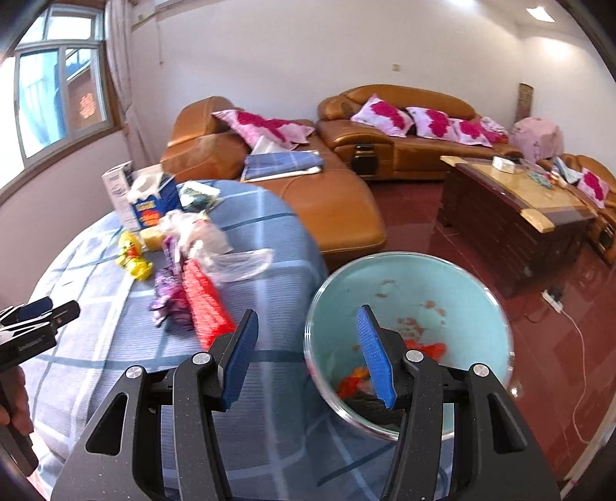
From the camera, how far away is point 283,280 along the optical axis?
0.237 m

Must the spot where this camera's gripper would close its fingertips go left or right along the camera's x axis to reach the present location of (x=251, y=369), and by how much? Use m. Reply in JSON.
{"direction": "left", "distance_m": 0.042}

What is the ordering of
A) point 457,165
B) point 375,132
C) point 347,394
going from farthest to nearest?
point 375,132 > point 457,165 > point 347,394

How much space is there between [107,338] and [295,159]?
3.512ft

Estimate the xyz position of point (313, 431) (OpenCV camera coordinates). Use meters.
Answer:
(0.012, 0.248, 0.264)

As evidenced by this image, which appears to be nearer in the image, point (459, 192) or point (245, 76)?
point (459, 192)

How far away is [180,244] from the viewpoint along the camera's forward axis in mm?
250

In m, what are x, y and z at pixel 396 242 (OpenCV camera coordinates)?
(0.514, -0.056, 1.264)

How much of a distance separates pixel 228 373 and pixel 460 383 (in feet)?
0.269

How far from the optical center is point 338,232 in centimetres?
78.5

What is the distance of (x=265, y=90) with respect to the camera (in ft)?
6.522

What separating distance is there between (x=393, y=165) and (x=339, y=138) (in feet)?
1.575

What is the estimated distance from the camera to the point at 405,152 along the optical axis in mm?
1603

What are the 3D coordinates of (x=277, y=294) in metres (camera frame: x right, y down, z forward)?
(-0.026, 0.040, 0.224)

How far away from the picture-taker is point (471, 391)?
0.173 ft

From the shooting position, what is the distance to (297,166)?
103.5cm

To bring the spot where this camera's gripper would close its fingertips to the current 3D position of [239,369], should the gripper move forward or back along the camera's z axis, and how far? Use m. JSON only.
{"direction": "back", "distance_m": 0.048}

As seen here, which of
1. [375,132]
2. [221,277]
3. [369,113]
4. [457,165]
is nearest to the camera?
[221,277]

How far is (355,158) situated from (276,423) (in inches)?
68.12

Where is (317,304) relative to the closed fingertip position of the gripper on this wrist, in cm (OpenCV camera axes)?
(1.1, 1.4, 10.2)

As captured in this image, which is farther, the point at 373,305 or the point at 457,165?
the point at 457,165

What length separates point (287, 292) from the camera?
8.89 inches

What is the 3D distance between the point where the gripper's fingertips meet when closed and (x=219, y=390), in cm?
7.2

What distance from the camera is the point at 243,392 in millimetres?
153

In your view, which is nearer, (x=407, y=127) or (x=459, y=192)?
(x=459, y=192)

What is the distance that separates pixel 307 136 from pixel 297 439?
1991mm

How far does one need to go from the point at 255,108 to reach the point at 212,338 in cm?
251.2
